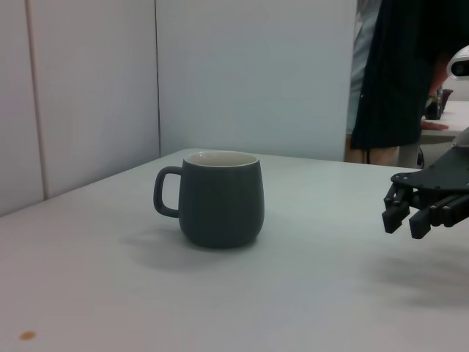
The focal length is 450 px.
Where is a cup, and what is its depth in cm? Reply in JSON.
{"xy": [220, 198], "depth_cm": 44.5}
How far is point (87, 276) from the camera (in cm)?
40.3
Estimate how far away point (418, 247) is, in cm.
46.9
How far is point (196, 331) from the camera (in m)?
0.324
